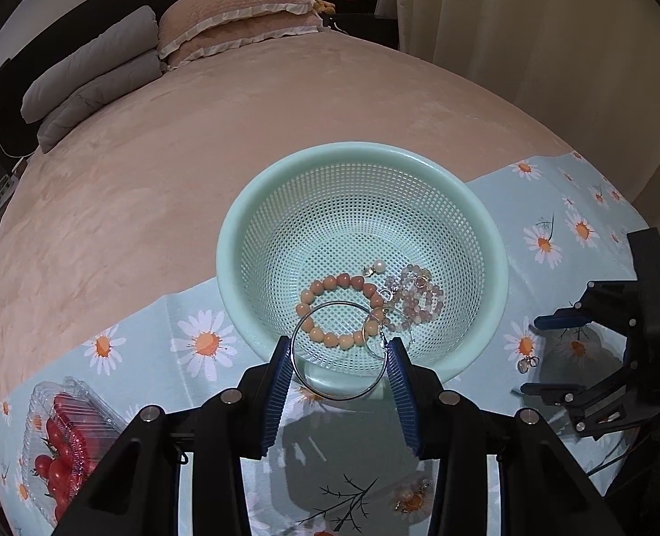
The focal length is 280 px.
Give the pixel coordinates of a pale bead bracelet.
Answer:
(419, 292)

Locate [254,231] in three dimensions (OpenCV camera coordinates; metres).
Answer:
(-0.059, -0.029, 0.215)

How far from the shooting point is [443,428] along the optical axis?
0.07m

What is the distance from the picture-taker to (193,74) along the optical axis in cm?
64.6

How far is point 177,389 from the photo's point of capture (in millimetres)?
194

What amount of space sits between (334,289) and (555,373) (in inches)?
9.52

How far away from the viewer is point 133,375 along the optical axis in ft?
0.65

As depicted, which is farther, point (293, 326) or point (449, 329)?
point (293, 326)

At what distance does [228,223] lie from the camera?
0.19 metres

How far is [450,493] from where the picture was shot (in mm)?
41

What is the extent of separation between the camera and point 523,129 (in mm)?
442

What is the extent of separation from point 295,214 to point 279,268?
0.05m

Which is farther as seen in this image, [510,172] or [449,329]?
[510,172]

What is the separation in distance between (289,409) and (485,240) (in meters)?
0.20

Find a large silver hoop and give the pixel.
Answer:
[339,395]

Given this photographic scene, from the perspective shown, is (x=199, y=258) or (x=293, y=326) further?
(x=199, y=258)

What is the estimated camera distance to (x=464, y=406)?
0.07 m

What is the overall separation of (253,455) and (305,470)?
0.474ft

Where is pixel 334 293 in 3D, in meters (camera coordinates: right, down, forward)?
(0.004, 0.022, 0.245)

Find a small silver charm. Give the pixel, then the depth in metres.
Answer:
(528, 363), 0.208 metres

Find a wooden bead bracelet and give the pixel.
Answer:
(334, 292)

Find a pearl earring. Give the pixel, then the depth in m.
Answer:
(400, 503), 0.152 m

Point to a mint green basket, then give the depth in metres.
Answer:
(248,220), 0.204 metres
